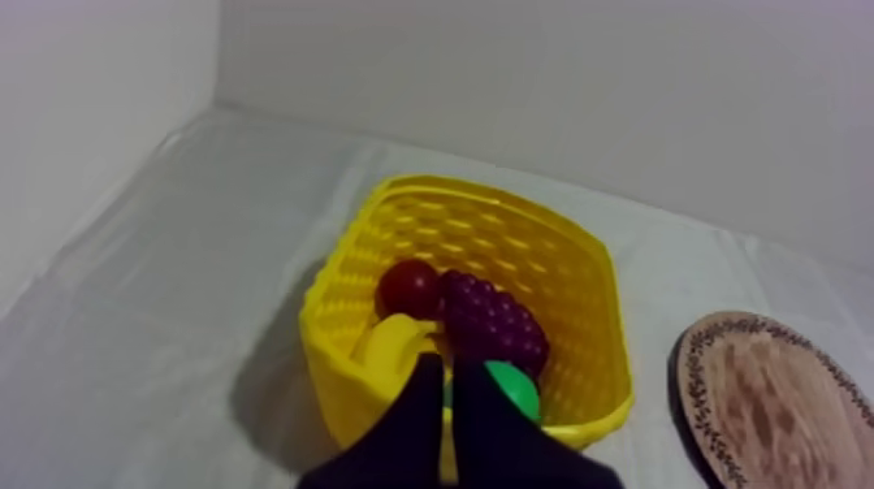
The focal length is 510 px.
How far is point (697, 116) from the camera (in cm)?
63.9
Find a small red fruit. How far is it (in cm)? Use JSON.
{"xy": [407, 289], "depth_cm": 39.7}
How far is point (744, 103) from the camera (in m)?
0.61
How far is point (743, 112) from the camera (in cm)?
62.2
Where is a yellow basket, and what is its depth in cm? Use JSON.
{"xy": [448, 221], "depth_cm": 41.7}
